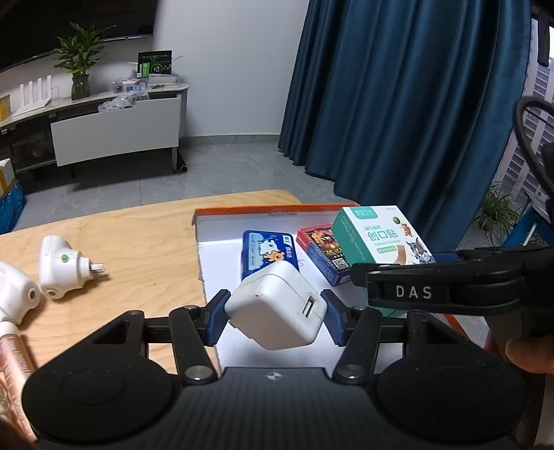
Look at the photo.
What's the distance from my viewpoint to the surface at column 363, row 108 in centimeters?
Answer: 107.3 cm
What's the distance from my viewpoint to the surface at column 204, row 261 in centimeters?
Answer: 28.9 cm
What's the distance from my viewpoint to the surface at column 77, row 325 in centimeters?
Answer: 19.0 cm
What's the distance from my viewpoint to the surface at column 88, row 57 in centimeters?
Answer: 73.8 cm
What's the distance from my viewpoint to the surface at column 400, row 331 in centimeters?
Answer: 9.0 cm
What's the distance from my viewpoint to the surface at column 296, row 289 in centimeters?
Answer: 12.1 cm
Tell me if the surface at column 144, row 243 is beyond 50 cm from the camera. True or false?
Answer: False
